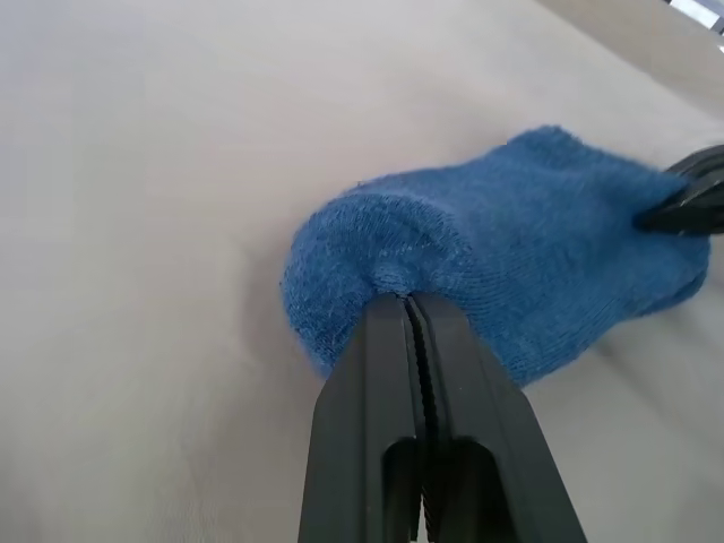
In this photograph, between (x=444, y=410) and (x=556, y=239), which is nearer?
(x=444, y=410)

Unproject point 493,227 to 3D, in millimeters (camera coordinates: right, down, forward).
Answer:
(36, -13, 123)

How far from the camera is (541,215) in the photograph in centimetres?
13.9

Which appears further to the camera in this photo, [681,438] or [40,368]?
[681,438]

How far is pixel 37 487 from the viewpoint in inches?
3.26

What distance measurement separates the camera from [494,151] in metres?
0.181

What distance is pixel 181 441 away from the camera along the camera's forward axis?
0.095 meters

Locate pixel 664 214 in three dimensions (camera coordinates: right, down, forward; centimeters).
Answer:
(11.4, -2.3, 16.6)

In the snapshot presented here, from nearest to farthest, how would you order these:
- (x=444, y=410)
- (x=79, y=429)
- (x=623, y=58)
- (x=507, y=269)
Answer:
(x=444, y=410)
(x=79, y=429)
(x=507, y=269)
(x=623, y=58)

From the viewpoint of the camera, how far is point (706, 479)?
12.8cm

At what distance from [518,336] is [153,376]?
9.0 centimetres

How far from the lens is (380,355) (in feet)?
0.232

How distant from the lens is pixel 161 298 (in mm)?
113

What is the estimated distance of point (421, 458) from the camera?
0.061 m

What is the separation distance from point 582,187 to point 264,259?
0.117 metres

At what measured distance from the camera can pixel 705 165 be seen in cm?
17.9

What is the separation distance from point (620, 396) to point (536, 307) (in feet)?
0.149

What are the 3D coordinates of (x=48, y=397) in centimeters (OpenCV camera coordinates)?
(-6.6, 2.6, 9.2)

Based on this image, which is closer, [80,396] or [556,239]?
[80,396]

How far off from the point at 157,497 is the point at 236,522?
0.054ft

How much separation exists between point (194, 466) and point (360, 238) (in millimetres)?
62

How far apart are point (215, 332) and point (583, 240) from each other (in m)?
0.116

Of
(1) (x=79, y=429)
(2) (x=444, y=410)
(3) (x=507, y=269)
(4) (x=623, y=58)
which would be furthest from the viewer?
(4) (x=623, y=58)
